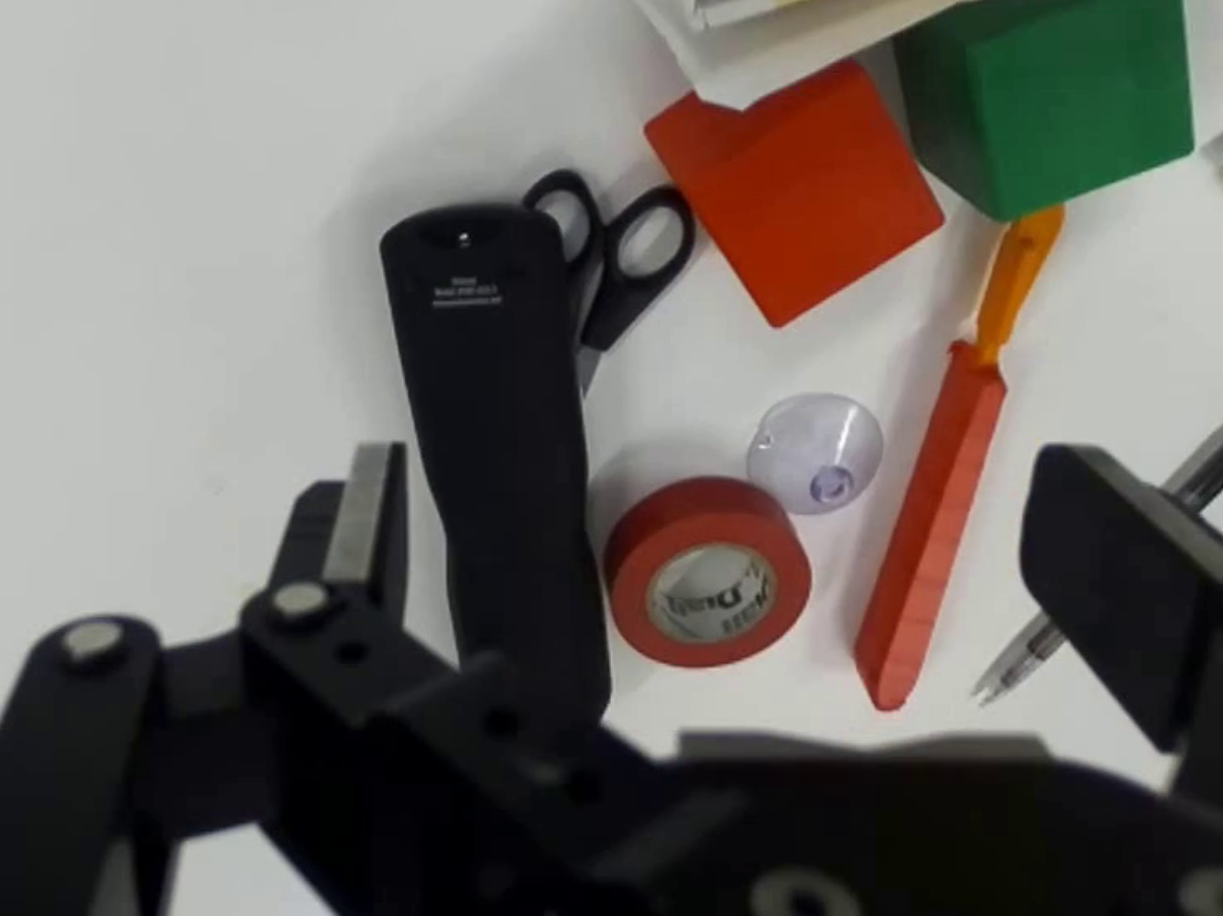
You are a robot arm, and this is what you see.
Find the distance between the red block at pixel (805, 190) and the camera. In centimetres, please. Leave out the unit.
27
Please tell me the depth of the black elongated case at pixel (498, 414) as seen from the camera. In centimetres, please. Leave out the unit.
32
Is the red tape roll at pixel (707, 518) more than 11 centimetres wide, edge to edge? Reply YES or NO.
NO
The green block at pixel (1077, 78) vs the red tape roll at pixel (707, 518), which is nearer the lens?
green block
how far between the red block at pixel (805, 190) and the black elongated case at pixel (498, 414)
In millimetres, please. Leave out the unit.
104
